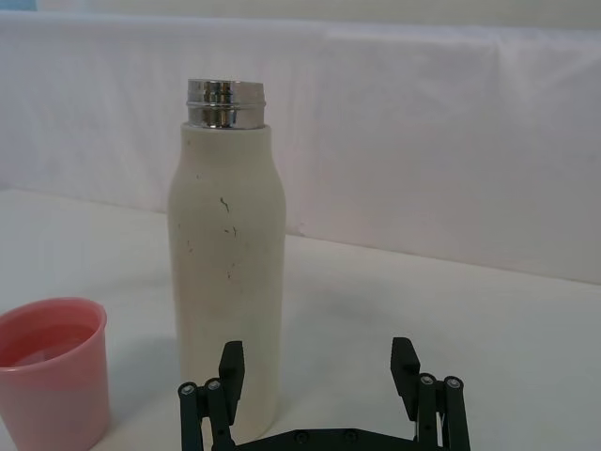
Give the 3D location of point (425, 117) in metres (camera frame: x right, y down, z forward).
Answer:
(0.155, -0.143, 0.465)

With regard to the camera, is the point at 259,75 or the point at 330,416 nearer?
the point at 330,416

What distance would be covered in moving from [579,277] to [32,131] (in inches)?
34.53

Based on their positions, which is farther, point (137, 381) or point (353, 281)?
point (353, 281)

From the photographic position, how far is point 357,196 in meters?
0.528

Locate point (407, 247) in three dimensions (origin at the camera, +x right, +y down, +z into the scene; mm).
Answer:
(151, 24, 538)

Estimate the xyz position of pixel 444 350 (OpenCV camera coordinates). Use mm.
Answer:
(133, 113, 347)

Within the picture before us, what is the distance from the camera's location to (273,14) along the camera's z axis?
1.638 feet

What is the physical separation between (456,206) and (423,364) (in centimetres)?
24.8

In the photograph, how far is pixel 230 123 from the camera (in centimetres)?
17.9

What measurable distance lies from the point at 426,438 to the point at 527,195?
1.427ft

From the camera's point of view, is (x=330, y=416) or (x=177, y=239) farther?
(x=330, y=416)

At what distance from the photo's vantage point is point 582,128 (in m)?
0.425

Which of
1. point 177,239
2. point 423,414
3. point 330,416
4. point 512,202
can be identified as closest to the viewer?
point 423,414

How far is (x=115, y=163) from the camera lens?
611 mm

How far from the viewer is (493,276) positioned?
494 mm

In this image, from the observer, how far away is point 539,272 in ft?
1.649

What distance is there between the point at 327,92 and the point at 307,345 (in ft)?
1.056

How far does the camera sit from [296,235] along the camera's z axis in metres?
0.578

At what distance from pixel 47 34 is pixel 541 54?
0.675m

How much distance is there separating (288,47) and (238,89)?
1.128ft

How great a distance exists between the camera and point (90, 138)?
23.76 inches

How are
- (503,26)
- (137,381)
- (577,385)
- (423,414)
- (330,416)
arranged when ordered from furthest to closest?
1. (503,26)
2. (577,385)
3. (137,381)
4. (330,416)
5. (423,414)
